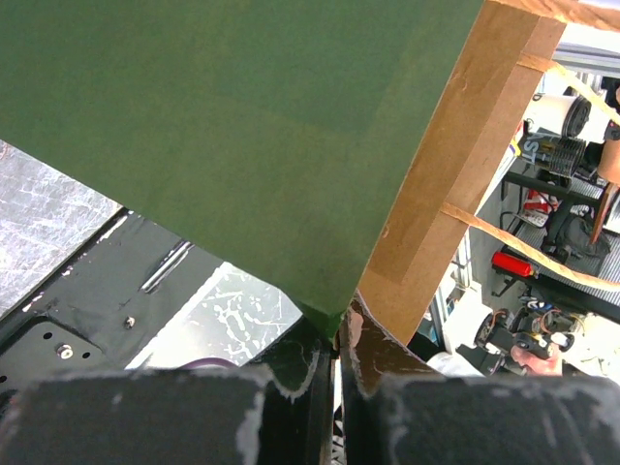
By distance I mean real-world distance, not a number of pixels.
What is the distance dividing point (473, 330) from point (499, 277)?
347.7 centimetres

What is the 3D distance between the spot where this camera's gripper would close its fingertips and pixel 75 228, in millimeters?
261

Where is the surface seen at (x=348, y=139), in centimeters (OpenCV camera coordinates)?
(1.0, -2.3, 10.2)

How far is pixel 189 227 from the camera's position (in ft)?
0.389

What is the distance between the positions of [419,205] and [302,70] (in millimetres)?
125

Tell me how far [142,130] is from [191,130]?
1.7 centimetres

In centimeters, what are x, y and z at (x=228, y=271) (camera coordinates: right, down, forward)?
(-8.6, 4.2, 45.3)

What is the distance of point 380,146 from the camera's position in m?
0.099

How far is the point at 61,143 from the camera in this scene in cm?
13.6

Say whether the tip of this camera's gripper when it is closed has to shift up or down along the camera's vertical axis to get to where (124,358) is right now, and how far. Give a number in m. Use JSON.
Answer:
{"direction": "down", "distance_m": 0.098}

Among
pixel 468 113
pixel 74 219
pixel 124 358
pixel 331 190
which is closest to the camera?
pixel 331 190

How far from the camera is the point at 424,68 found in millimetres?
95

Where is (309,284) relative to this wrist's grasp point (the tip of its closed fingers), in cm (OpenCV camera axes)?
(-1.0, -0.6, -4.3)

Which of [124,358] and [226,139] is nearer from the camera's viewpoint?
[226,139]

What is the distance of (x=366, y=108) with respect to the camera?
101 millimetres

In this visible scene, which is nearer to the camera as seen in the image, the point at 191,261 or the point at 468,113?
the point at 468,113

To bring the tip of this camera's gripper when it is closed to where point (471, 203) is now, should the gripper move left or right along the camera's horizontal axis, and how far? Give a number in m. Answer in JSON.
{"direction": "right", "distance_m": 0.073}

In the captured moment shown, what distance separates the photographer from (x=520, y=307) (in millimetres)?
4100

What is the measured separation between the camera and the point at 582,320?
11.245 ft

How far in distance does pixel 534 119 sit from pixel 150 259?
863mm

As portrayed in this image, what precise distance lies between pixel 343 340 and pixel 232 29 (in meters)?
0.087

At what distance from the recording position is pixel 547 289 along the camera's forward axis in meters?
3.900

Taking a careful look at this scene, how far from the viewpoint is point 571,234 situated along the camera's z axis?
3548 mm

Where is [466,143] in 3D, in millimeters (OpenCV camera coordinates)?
(80, -45, 208)

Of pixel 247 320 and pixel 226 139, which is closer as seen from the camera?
pixel 226 139

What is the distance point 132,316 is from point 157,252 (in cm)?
6.2

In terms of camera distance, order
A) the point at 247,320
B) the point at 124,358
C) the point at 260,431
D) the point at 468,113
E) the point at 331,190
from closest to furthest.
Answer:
the point at 260,431
the point at 331,190
the point at 468,113
the point at 124,358
the point at 247,320
